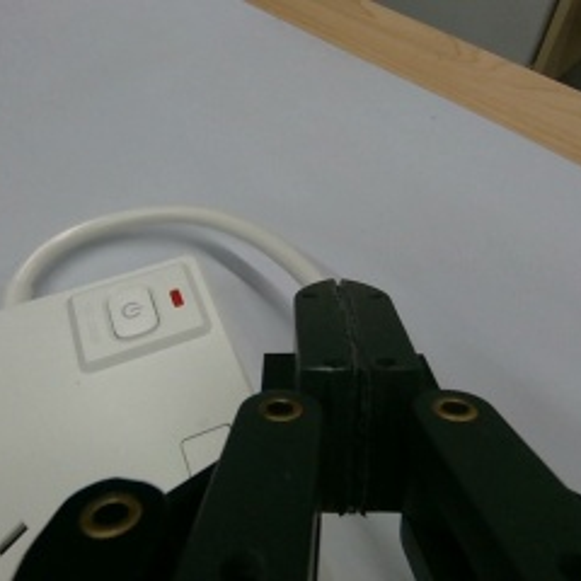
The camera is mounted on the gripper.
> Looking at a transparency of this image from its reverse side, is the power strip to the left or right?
right
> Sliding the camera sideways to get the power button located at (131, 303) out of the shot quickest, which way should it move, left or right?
right
